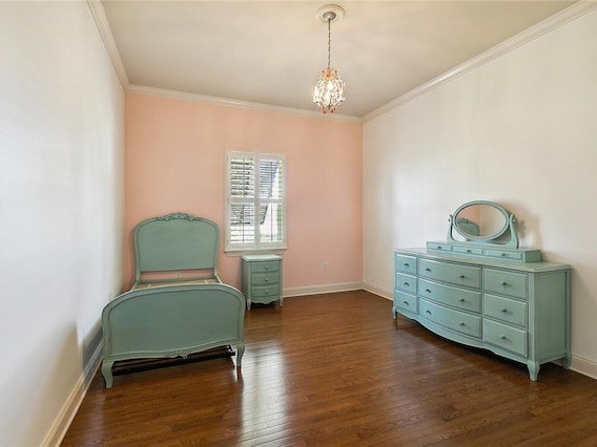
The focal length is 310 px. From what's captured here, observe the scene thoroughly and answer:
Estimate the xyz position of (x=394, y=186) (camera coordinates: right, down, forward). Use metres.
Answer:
(1.46, -0.57, 4.71)

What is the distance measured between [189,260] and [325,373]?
2.54 metres

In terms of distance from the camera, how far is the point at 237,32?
2.84 metres

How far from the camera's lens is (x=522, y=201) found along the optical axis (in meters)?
2.99

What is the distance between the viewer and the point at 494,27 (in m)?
2.83

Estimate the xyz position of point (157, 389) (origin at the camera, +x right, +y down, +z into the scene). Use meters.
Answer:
(-1.04, 1.23, 2.25)

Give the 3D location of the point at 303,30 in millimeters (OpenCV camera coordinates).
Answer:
(41, -1769, 2829)

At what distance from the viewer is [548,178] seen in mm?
2792

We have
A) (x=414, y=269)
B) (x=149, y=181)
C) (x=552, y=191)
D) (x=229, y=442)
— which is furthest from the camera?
(x=149, y=181)

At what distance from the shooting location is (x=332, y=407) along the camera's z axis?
2.06 meters

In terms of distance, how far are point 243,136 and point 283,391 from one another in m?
3.60

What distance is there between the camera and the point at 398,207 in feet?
15.2

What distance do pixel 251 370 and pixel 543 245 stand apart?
281cm

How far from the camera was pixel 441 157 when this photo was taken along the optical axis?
3.90 m

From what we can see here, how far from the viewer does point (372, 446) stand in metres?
1.72

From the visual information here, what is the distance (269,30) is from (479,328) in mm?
3331

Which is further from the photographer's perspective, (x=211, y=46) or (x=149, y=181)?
(x=149, y=181)

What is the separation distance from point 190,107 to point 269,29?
6.64 feet

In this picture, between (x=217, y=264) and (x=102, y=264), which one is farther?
(x=217, y=264)

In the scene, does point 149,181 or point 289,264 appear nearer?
point 149,181

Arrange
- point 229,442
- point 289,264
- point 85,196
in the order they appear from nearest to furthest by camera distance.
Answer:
point 229,442, point 85,196, point 289,264

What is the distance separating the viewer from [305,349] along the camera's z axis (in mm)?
2974

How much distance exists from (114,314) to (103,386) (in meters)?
0.57
